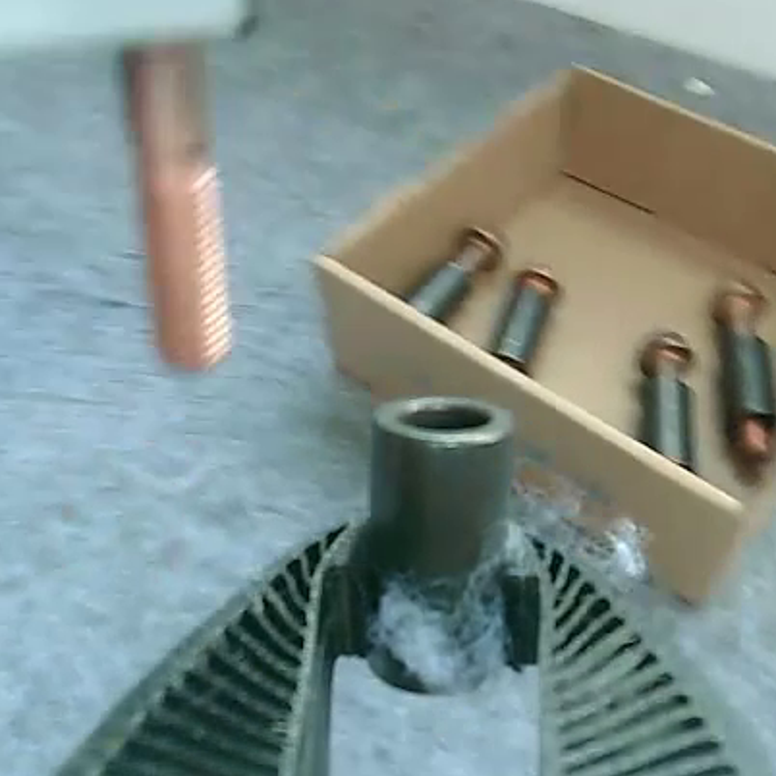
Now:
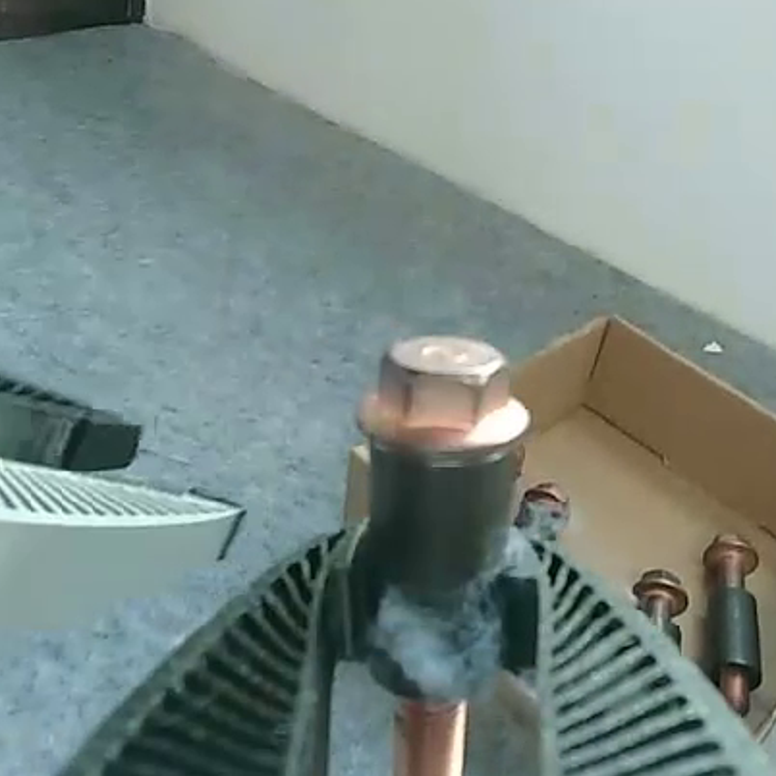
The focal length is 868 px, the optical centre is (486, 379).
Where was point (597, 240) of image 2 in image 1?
out of view
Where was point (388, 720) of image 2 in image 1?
hidden
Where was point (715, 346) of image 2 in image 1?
[701, 85]
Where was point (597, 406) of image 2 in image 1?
[576, 171]
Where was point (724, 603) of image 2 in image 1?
[735, 354]
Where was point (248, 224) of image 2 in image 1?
hidden
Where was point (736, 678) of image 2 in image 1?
[753, 429]
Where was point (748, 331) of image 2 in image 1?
[738, 61]
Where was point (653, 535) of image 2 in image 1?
[655, 299]
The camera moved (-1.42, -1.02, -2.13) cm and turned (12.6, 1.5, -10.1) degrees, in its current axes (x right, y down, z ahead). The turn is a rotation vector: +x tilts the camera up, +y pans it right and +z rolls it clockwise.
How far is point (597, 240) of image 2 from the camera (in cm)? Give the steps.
Match in image 1: out of view, so can't triangulate
Depth ~ 54.4 cm
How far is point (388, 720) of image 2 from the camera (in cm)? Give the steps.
Match in image 1: hidden, so can't triangulate
Depth ~ 27.6 cm
